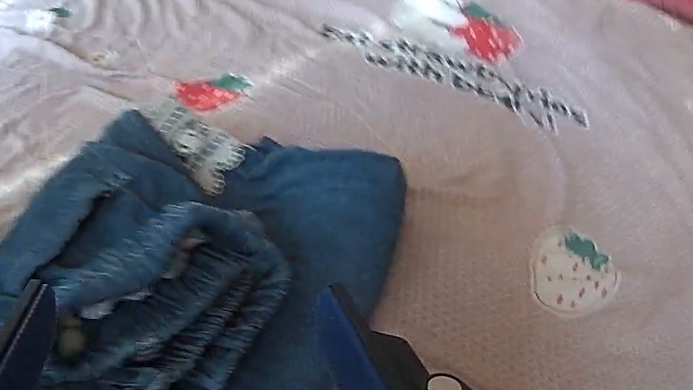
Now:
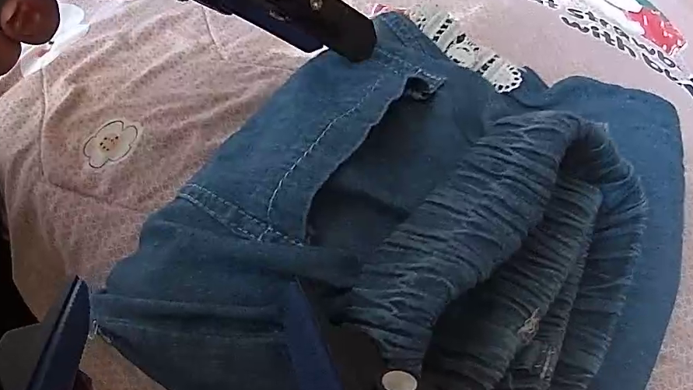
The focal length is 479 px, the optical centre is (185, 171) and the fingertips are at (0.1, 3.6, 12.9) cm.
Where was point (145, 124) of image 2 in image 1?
out of view
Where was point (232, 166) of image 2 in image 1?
[2, 265]
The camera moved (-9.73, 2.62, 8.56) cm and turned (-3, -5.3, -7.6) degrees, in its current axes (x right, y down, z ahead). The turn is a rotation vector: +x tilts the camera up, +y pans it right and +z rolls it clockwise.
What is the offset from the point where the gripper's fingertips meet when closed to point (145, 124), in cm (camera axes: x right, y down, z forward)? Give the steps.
In image 1: out of view, so can't triangulate
Depth by eye ≈ 25.2 cm
Right of the camera = (x − centre x) × depth ÷ focal length = (145 − 185) × 25.2 ÷ 479 = -2.1 cm
Down from the camera = (y − centre y) × depth ÷ focal length = (124 − 171) × 25.2 ÷ 479 = -2.5 cm
Offset = (right, down, depth) − fingertips = (-2.1, -2.5, 25.2) − (0.1, 3.6, 12.9) = (-2.2, -6.1, 12.3) cm
Between the fingers? no
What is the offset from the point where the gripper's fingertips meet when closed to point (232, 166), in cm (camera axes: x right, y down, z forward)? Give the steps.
In image 1: (2, 265)
Lens distortion: too large to triangulate
Depth by eye ≈ 16.5 cm
Right of the camera = (x − centre x) × depth ÷ focal length = (232 − 185) × 16.5 ÷ 479 = 1.6 cm
Down from the camera = (y − centre y) × depth ÷ focal length = (166 − 171) × 16.5 ÷ 479 = -0.2 cm
Offset = (right, down, depth) − fingertips = (1.6, -0.2, 16.5) − (0.1, 3.6, 12.9) = (1.5, -3.8, 3.6) cm
Between the fingers? no
